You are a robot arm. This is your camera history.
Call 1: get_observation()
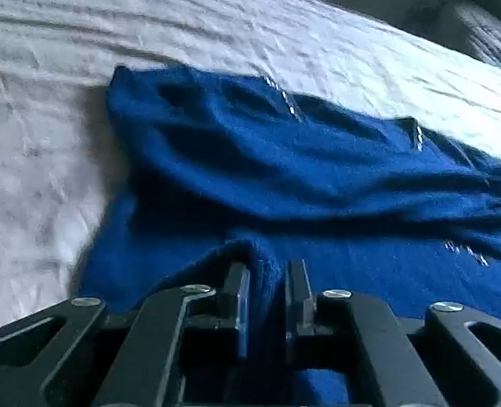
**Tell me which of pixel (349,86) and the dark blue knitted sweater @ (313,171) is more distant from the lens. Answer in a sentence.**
Checking pixel (349,86) against the dark blue knitted sweater @ (313,171), the farther from the camera turns out to be pixel (349,86).

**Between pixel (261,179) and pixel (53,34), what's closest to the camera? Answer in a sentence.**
Of pixel (261,179) and pixel (53,34), the camera is closer to pixel (261,179).

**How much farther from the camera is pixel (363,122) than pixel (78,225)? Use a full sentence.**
The distance from the camera to pixel (363,122) minus the distance to pixel (78,225) comes out to 20.4 cm.

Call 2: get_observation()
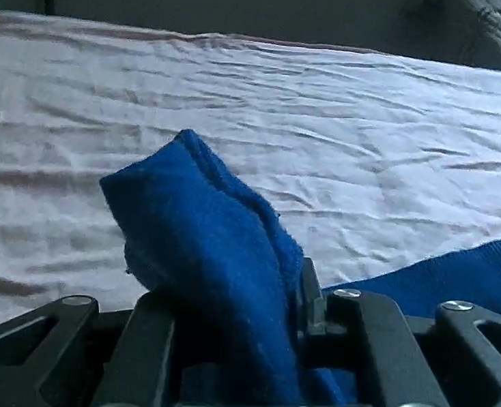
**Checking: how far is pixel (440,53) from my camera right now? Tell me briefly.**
In camera coordinates, pixel (440,53) has a depth of 112.5 cm.

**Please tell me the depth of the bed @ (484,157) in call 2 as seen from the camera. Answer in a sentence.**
Looking through the camera, the bed @ (484,157) in call 2 is about 43.1 cm away.

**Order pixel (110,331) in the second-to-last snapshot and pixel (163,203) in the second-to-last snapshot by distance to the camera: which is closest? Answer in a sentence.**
Of pixel (110,331) in the second-to-last snapshot and pixel (163,203) in the second-to-last snapshot, the shallower in depth is pixel (110,331) in the second-to-last snapshot.

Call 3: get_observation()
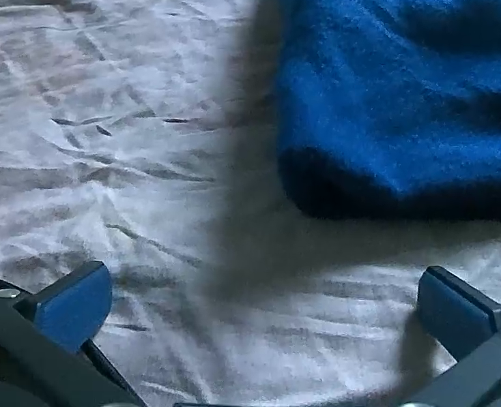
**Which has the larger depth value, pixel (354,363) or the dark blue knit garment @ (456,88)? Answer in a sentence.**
Seen from the camera, of pixel (354,363) and the dark blue knit garment @ (456,88) the further one is the dark blue knit garment @ (456,88).

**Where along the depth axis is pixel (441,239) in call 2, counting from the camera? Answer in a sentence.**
Along the camera's viewing axis, pixel (441,239) in call 2 is 34.2 cm out.

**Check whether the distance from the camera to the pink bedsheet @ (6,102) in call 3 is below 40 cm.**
yes

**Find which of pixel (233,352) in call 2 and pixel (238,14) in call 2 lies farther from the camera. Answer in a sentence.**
Out of pixel (233,352) in call 2 and pixel (238,14) in call 2, the one further from the camera is pixel (238,14) in call 2.

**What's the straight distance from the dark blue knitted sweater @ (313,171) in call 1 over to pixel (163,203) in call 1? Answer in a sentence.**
The actual distance between the dark blue knitted sweater @ (313,171) in call 1 and pixel (163,203) in call 1 is close to 13.5 cm.

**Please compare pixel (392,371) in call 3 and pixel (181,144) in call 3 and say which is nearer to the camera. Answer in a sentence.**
When pixel (392,371) in call 3 and pixel (181,144) in call 3 are compared by distance to the camera, the closer is pixel (392,371) in call 3.

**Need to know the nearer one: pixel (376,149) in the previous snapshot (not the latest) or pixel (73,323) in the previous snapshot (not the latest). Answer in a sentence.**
Comparing pixel (376,149) in the previous snapshot (not the latest) with pixel (73,323) in the previous snapshot (not the latest), the nearer to the camera is pixel (73,323) in the previous snapshot (not the latest).

